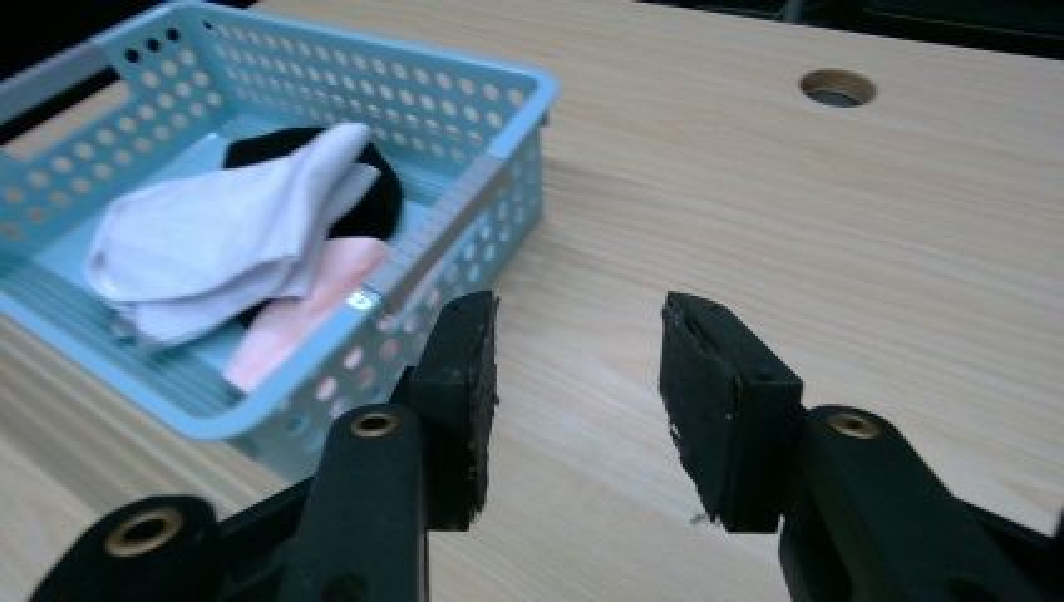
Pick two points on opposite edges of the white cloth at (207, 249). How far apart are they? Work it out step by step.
Real size: about 13.9 cm
Edge pixels: (95, 288), (359, 199)
Size in the image = sqrt((359 - 95)^2 + (288 - 199)^2) = 279 px
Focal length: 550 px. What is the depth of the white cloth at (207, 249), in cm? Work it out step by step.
Distance = focal length * real size / size in the image = 550 * 13.9 / 279 = 27.4 cm
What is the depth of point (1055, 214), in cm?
28.8
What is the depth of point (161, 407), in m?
0.161
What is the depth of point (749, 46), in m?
0.417
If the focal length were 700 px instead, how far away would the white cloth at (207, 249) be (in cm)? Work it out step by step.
Distance = focal length * real size / size in the image = 700 * 13.9 / 279 = 34.9 cm
